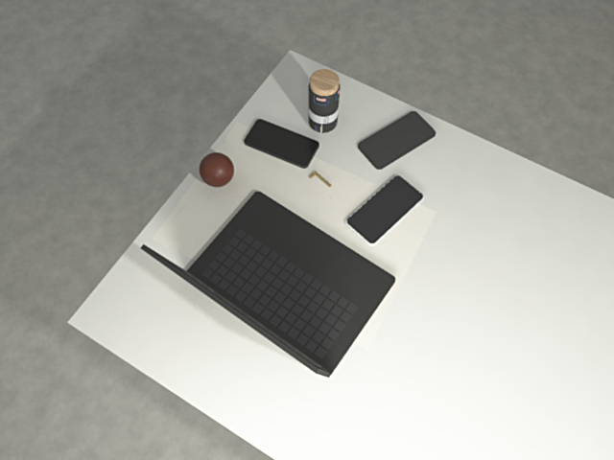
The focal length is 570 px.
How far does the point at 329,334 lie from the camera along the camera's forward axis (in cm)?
97.4

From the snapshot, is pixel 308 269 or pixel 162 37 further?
pixel 162 37

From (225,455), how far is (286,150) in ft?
3.587

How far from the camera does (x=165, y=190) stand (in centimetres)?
221.0

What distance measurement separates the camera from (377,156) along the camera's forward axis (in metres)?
1.140

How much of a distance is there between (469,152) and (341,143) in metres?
0.259

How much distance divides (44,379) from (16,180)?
0.807m

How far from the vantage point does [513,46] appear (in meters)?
2.535

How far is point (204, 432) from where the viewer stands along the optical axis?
1.816 metres

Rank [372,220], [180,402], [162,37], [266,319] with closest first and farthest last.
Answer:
1. [266,319]
2. [372,220]
3. [180,402]
4. [162,37]

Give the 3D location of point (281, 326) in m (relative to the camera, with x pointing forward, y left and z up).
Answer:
(0.981, 0.043, -0.165)

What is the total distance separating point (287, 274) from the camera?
40.28 inches

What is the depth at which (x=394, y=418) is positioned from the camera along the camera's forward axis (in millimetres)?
927

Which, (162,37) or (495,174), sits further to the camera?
(162,37)

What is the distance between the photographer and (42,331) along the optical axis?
1963 millimetres

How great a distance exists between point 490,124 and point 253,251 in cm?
162.7

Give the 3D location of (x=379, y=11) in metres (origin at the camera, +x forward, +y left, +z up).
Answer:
(2.631, -0.332, 1.005)

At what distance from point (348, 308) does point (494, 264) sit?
11.19 inches

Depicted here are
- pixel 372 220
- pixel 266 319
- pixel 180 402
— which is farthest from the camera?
pixel 180 402

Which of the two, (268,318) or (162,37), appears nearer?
(268,318)

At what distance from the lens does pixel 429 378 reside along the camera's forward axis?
95.5cm

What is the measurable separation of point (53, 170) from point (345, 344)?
171.9 cm

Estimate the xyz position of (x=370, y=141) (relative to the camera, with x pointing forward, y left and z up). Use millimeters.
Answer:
(1157, -129, 179)
